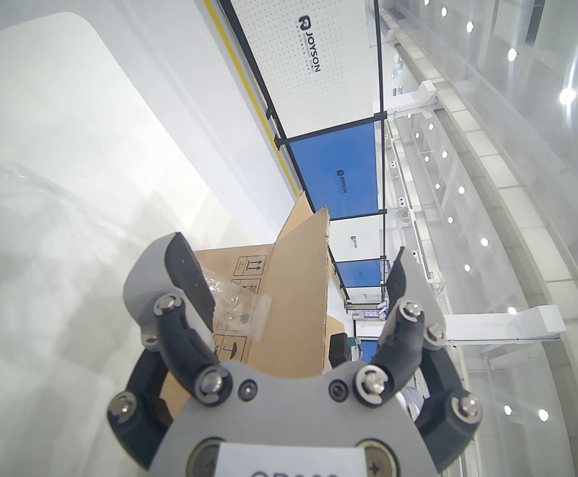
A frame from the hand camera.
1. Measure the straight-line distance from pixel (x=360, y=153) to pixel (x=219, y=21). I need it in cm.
Estimated: 173.5 cm.
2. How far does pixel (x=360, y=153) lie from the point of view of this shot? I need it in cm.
It's about 243.9 cm away.
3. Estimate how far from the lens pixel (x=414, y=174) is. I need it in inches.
It's roughly 363.7 in from the lens.
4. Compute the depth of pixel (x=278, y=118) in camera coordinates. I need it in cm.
Its depth is about 220.3 cm.
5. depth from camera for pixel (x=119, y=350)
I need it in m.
That's 0.253 m.
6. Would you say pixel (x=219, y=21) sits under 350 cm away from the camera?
Yes
